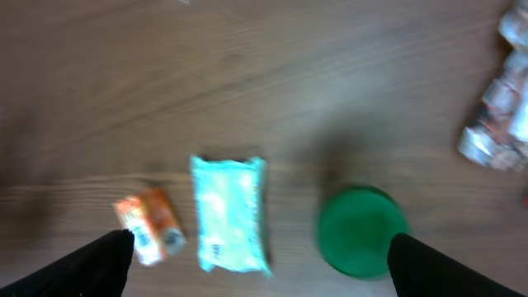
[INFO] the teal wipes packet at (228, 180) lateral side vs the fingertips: left
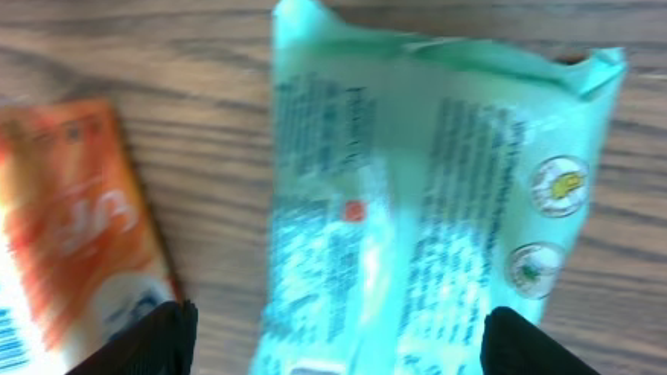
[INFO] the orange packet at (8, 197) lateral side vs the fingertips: left
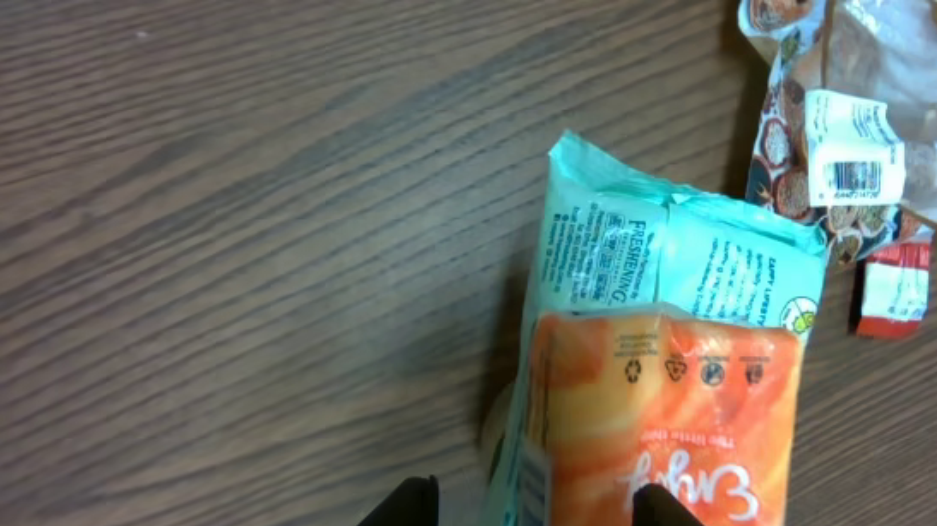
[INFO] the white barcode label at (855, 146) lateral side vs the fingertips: right
